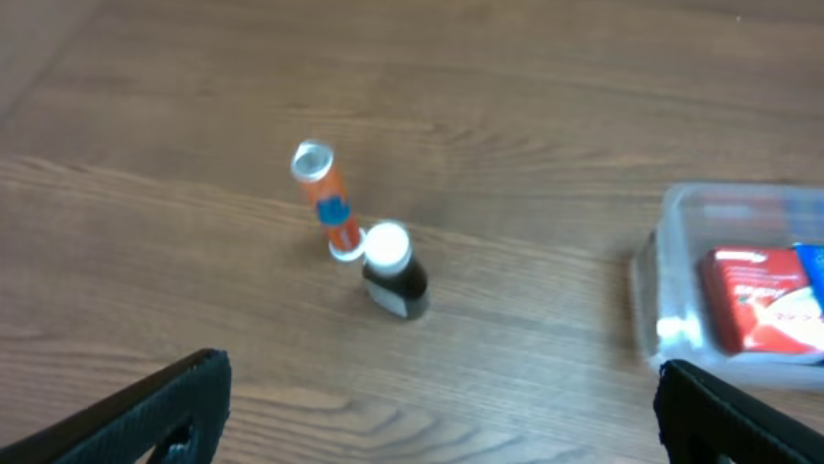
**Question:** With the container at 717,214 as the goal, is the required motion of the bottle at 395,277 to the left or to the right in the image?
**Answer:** right

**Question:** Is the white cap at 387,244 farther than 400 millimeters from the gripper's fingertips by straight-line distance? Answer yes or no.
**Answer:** no

